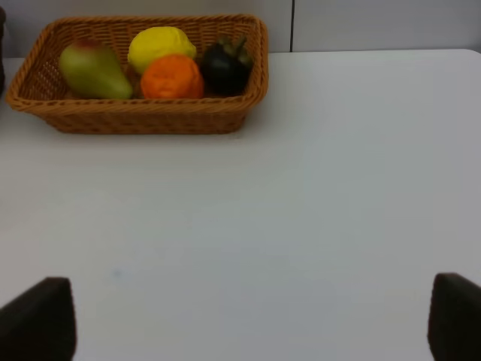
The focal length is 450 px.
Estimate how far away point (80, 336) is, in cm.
39.9
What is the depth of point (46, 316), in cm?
10.3
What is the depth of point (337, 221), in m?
0.466
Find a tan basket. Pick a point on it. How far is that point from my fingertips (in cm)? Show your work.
Where the fingertips would meet: at (257, 300), depth: about 12.0 cm
Tan basket: at (135, 116), depth: about 51.9 cm
Ahead = object depth - fingertip depth = 51.9 - 12.0 = 39.9 cm
Right of the fingertips: about -12.3 cm
Down from the fingertips: about -10.8 cm
Distance = sqrt(ahead^2 + right^2 + down^2) = sqrt(39.9^2 + (-12.3)^2 + (-10.8)^2) = 43.1 cm
